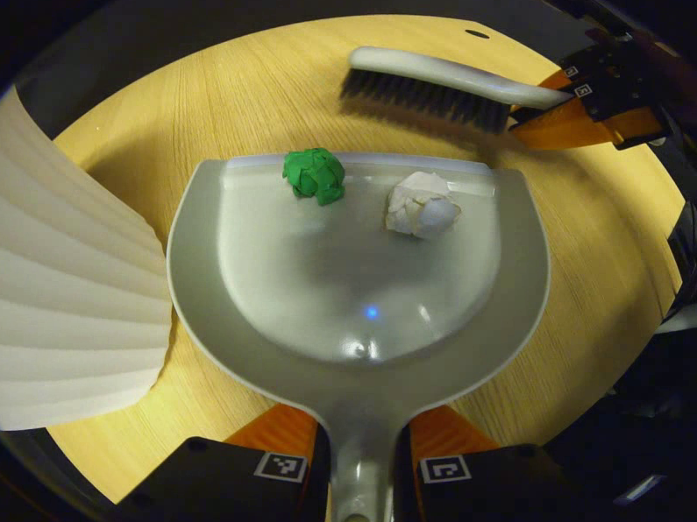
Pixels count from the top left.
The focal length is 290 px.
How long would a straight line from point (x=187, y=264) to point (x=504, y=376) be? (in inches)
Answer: I get 8 inches.
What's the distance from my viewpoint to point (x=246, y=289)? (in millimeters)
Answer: 154 millimeters from the camera.
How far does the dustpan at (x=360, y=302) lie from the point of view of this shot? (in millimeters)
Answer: Its depth is about 152 millimeters.
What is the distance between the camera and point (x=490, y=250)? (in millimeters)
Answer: That's 154 millimeters.
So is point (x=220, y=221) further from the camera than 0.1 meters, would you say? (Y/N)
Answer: Y
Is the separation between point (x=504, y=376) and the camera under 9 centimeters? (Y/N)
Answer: N
